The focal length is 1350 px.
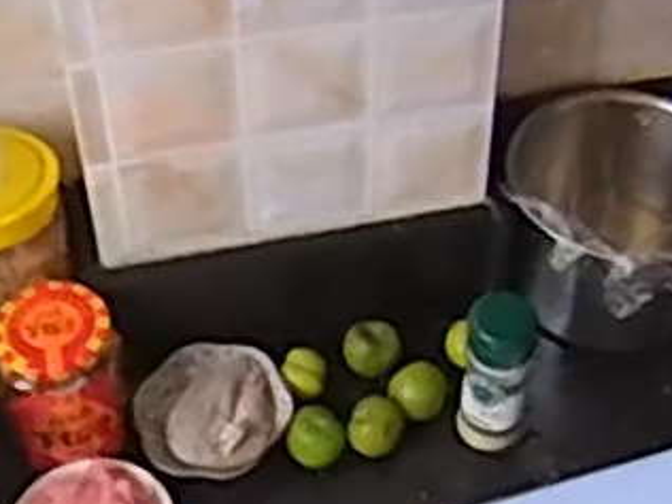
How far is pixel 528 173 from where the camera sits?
0.885 metres

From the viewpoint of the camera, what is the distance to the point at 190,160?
30.91 inches

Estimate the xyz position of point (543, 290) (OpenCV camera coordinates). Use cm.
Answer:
(14.1, 2.5, 92.4)

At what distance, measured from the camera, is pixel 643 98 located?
924mm

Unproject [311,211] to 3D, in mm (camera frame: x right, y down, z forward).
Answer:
(-15, -25, 826)

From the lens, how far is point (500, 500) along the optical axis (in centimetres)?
81.3

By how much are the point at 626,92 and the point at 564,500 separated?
288mm

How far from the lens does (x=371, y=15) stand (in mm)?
733

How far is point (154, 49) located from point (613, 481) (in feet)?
1.225

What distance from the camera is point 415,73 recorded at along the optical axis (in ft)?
2.537

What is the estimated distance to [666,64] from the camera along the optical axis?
955 mm

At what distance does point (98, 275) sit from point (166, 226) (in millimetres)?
54

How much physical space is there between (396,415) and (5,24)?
13.09 inches

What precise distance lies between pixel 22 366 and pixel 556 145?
1.217 ft

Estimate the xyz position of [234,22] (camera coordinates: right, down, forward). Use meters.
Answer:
(-0.054, -0.123, 0.715)

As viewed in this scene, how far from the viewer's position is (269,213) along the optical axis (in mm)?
824

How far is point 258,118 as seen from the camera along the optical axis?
760mm
